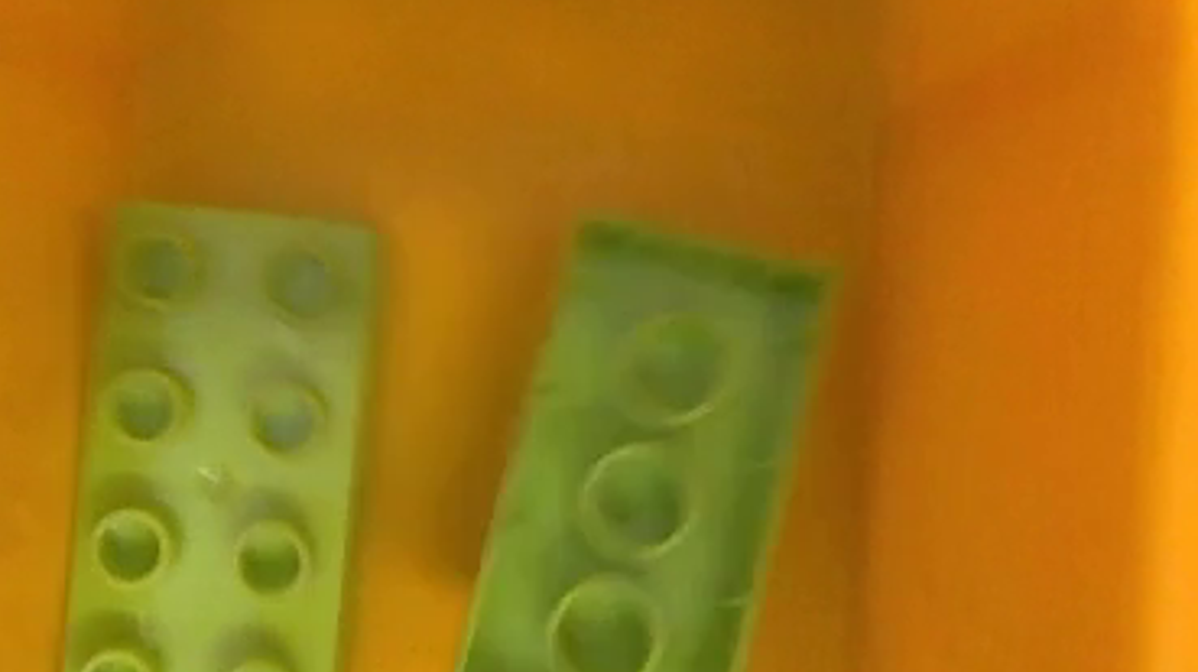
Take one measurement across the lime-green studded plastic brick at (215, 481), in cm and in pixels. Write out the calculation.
Actual span ≈ 3.1 cm
Opposite edges: (82, 469), (347, 494)
Span in the image = √((347 - 82)² + (494 - 469)²) = 266 px
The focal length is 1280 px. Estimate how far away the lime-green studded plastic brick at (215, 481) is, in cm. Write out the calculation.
Depth = focal length · actual span / span in the image = 1280 · 3.1 / 266 = 14.9 cm
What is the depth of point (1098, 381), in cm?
10.1
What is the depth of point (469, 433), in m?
0.17
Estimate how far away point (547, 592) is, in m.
0.14
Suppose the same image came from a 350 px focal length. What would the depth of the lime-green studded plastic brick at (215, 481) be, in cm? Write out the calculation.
Depth = focal length · actual span / span in the image = 350 · 3.1 / 266 = 4.1 cm
